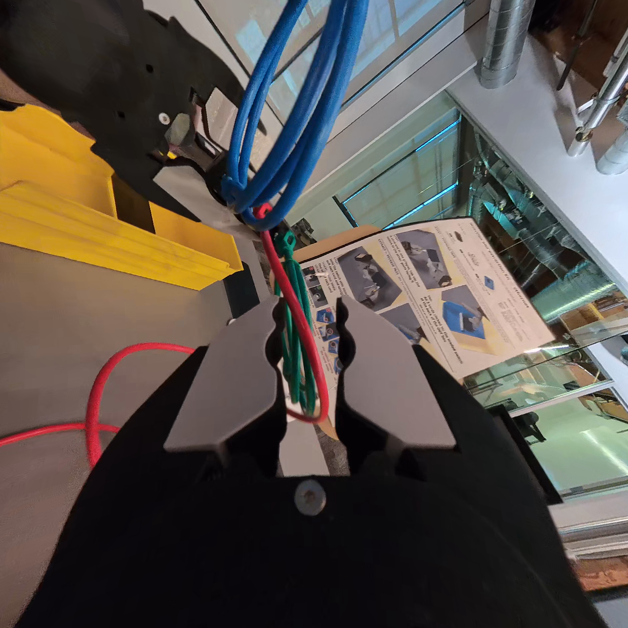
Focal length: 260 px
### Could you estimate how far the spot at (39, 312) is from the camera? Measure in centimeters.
~27.8 centimeters

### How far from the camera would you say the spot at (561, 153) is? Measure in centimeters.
~228.6 centimeters

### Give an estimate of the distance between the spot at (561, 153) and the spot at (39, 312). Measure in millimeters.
~3449 millimeters

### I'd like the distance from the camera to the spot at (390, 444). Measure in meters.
~0.064 meters

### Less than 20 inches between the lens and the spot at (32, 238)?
Yes

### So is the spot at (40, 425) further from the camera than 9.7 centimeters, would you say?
Yes

